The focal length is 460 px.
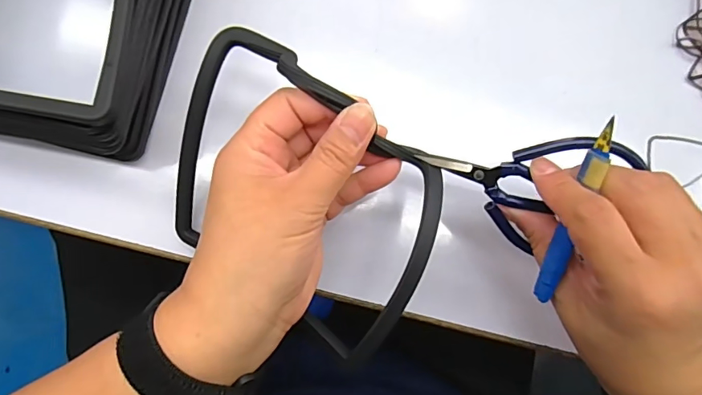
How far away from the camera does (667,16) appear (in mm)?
336

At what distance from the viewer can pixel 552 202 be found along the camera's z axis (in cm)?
22.5

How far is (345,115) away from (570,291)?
146 mm

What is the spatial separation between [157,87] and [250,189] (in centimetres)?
14.5

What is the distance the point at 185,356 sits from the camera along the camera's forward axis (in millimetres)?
205

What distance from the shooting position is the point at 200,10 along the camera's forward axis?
0.367m

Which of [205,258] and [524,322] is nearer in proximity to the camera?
[205,258]

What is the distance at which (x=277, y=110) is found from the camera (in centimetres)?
23.5

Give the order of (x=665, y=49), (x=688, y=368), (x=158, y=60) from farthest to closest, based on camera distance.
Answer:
(x=665, y=49), (x=158, y=60), (x=688, y=368)

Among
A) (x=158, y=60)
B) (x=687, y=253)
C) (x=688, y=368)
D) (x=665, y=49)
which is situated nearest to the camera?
(x=687, y=253)

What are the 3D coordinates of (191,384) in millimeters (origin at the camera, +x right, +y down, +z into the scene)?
(-72, 85, 210)

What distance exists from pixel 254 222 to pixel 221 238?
1.9cm

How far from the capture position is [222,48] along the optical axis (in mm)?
250

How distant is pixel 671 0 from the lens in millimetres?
336

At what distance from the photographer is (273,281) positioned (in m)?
0.208

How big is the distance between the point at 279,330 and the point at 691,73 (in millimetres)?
337

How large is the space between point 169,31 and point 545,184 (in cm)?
25.4

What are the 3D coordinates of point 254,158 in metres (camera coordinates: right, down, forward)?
(-0.048, -0.019, 0.229)

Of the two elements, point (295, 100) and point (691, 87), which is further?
point (691, 87)

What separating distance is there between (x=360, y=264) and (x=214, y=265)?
0.433 feet

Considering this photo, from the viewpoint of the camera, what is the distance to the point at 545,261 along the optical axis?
0.249 m

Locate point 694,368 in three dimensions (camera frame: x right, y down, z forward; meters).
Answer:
(0.168, 0.083, 0.227)

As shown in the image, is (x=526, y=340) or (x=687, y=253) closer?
(x=687, y=253)
